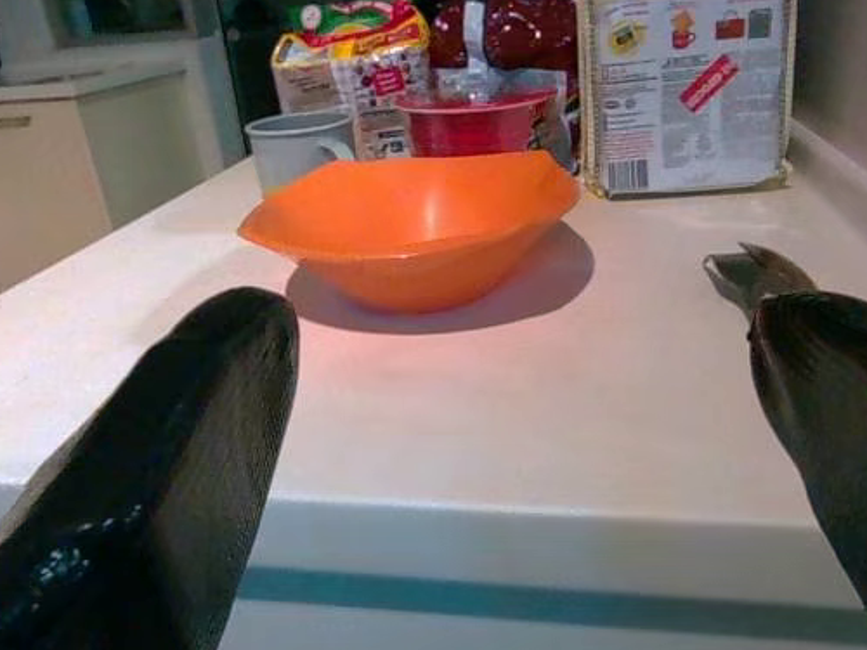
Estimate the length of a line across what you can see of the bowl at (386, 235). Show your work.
True span ≈ 14.9 cm
Opposite edges: (252, 244), (555, 226)
Span in pixels = √((555 - 252)² + (244 - 226)²) = 304 px
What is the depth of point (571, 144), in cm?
60.5
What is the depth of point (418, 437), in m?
0.276
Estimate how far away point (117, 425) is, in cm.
6.5
